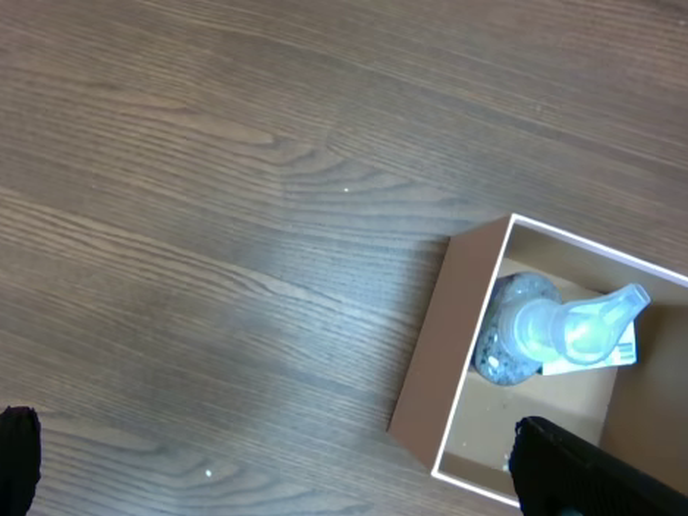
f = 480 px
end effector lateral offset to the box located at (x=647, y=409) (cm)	right 29.8
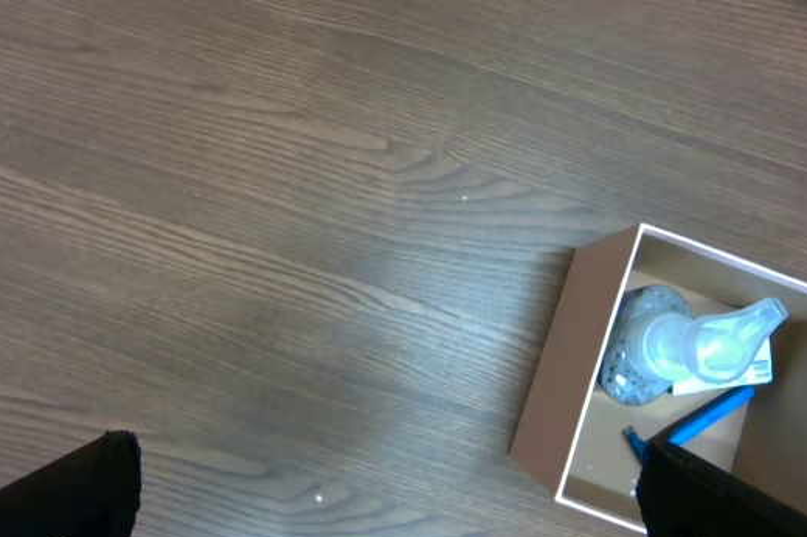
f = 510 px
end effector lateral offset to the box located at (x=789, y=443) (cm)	right 29.6
